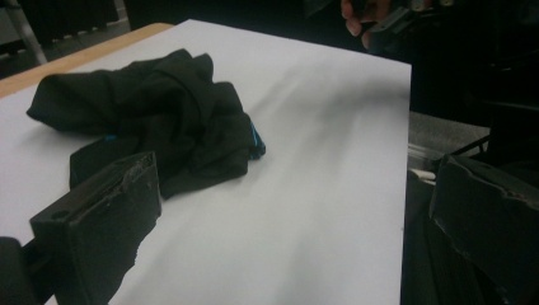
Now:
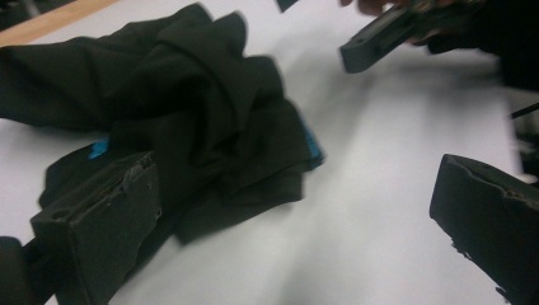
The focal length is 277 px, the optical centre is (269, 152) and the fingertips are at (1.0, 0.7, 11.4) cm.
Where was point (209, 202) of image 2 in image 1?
[182, 174]
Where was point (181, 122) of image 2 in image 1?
[165, 118]
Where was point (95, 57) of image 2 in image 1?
[112, 80]
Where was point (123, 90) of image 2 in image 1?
[130, 98]
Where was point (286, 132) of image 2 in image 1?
[238, 129]
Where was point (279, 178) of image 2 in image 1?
[231, 158]
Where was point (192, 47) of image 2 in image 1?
[175, 73]
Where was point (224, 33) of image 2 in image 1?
[197, 66]
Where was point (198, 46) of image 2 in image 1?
[179, 72]
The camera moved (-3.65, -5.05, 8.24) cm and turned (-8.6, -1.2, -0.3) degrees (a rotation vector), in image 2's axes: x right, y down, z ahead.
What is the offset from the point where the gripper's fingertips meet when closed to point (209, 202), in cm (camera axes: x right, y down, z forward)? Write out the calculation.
Same point in image 1: (182, 174)
Lens distortion: small
With the camera's turn undone = (182, 174) rotated by (8.6, 1.2, 0.3) degrees = (188, 132)
Shift in y = 132 - 202 = -70 px
Pixels from centre = 132 - 152 = -20 px
Depth = (focal length * move down - pixels from centre * move ahead) / shift = (277 * (-5.05) - (-20) * 8.24) / (-70) = (-1398.85 - (-164.8)) / (-70) = -1234.05 / (-70) = 17.6 cm
Right of the camera = (x - centre x) * depth / focal length = (209 - 269) * 17.6 / 277 = -3.8 cm
Down from the camera = (y - centre y) * depth / focal length = (202 - 152) * 17.6 / 277 = 3.2 cm
From the fingertips = (right, down, depth) - fingertips = (-3.8, 3.2, 17.6) - (1.0, 0.7, 11.4) = (-4.8, 2.5, 6.2) cm
If I closed now, would that point be between the fingertips? no
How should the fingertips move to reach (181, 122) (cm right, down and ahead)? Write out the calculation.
Same point in image 1: (165, 118)
Lens distortion: small
With the camera's turn undone = (165, 118) rotated by (8.6, 1.2, 0.3) degrees = (169, 75)
Shift in y = 75 - 122 = -47 px
Pixels from centre = 75 - 152 = -77 px
Depth = (focal length * move down - pixels from centre * move ahead) / shift = (277 * (-5.05) - (-77) * 8.24) / (-47) = (-1398.85 - (-634.48)) / (-47) = -764.37 / (-47) = 16.3 cm
Right of the camera = (x - centre x) * depth / focal length = (181 - 269) * 16.3 / 277 = -5.2 cm
Down from the camera = (y - centre y) * depth / focal length = (122 - 152) * 16.3 / 277 = -1.8 cm
From the fingertips = (right, down, depth) - fingertips = (-5.2, -1.8, 16.3) - (1.0, 0.7, 11.4) = (-6.2, -2.5, 4.9) cm
If I closed now, would that point be between the fingertips? no
